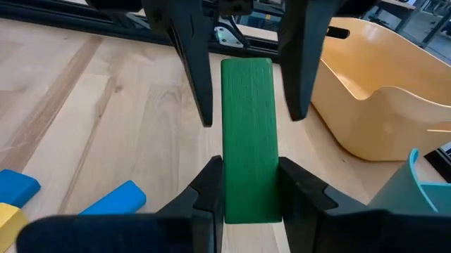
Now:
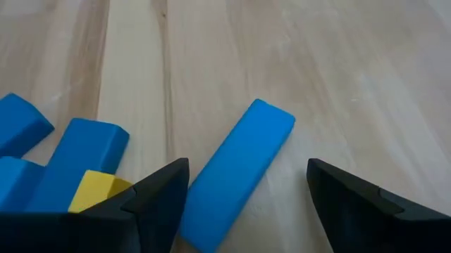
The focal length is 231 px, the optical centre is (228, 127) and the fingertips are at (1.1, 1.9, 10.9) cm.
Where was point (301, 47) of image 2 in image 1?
[174, 155]
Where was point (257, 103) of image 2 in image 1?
[127, 183]
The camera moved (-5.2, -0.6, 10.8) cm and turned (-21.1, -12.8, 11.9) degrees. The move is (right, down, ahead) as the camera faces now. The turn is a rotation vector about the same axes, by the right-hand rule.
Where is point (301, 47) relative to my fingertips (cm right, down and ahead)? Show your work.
Same point in image 1: (174, 155)
Lens distortion: small
With the camera's turn undone = (174, 155) rotated by (21.1, 12.8, -11.9) degrees = (224, 74)
Parallax in x = 224 - 301 = -77 px
Pixels from centre = 224 - 228 = -4 px
Depth = (focal length * move right - pixels from centre * move ahead) / parallax = (231 * (-5.2) - (-4) * 10.8) / (-77) = (-1201.2 - (-43.2)) / (-77) = -1158 / (-77) = 15.0 cm
Right of the camera = (x - centre x) * depth / focal length = (301 - 228) * 15.0 / 231 = 4.7 cm
Down from the camera = (y - centre y) * depth / focal length = (47 - 127) * 15.0 / 231 = -5.2 cm
From the fingertips = (right, down, depth) - fingertips = (4.7, -5.2, 15.0) - (1.1, 1.9, 10.9) = (3.6, -7.1, 4.1) cm
Between the fingers? no
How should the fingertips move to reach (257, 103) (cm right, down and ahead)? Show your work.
Same point in image 1: (127, 183)
Lens distortion: small
With the camera's turn undone = (127, 183) rotated by (21.1, 12.8, -11.9) degrees = (190, 109)
Parallax in x = 190 - 257 = -67 px
Pixels from centre = 190 - 228 = -38 px
Depth = (focal length * move right - pixels from centre * move ahead) / parallax = (231 * (-5.2) - (-38) * 10.8) / (-67) = (-1201.2 - (-410.4)) / (-67) = -790.8 / (-67) = 11.8 cm
Right of the camera = (x - centre x) * depth / focal length = (257 - 228) * 11.8 / 231 = 1.5 cm
Down from the camera = (y - centre y) * depth / focal length = (103 - 127) * 11.8 / 231 = -1.2 cm
From the fingertips = (right, down, depth) - fingertips = (1.5, -1.2, 11.8) - (1.1, 1.9, 10.9) = (0.4, -3.1, 0.9) cm
Between the fingers? no
